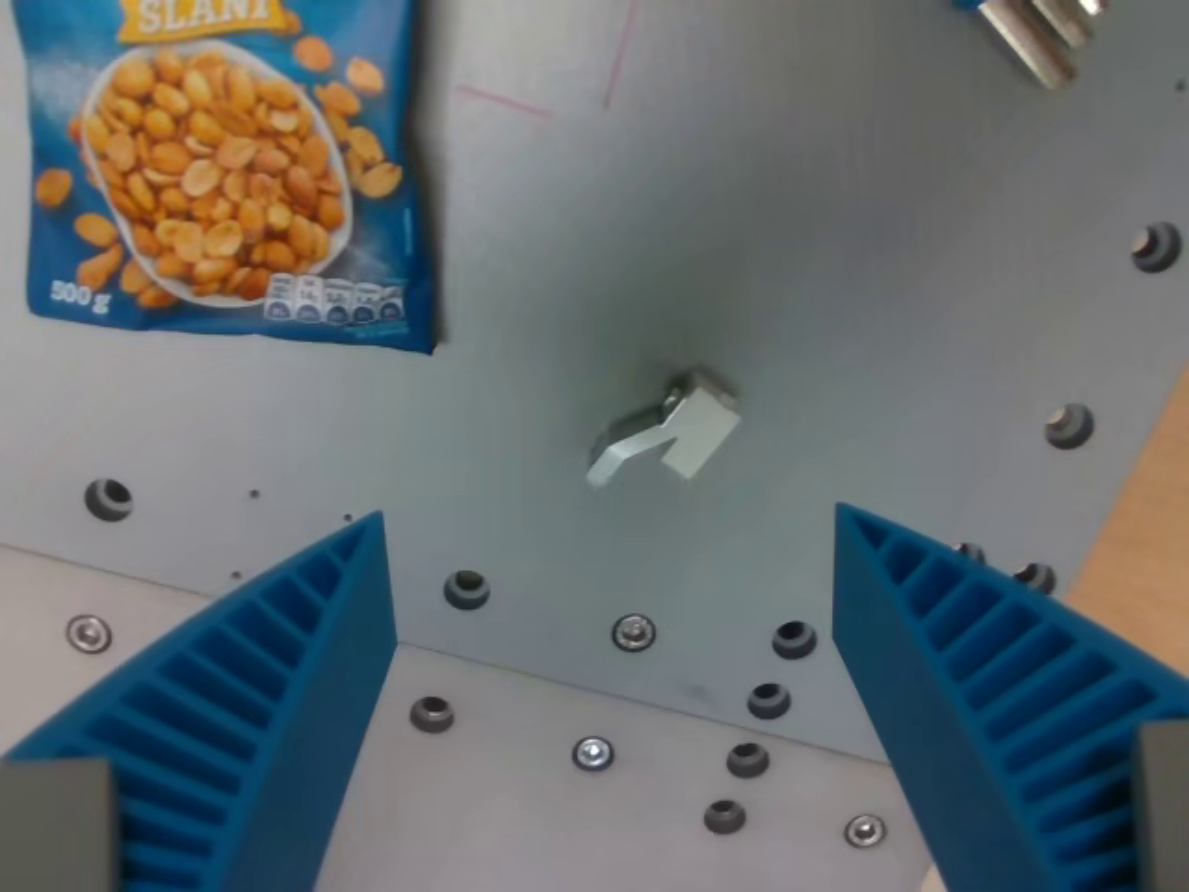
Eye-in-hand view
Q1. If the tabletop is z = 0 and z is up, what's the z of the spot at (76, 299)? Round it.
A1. 2 cm.

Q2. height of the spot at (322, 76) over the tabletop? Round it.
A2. 4 cm.

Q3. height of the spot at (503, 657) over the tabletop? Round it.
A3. 0 cm.

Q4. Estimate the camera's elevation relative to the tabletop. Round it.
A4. 40 cm.

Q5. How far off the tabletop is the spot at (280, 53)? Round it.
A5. 4 cm.

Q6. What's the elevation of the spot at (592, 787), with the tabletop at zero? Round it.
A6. 0 cm.

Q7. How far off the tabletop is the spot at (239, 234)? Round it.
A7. 2 cm.

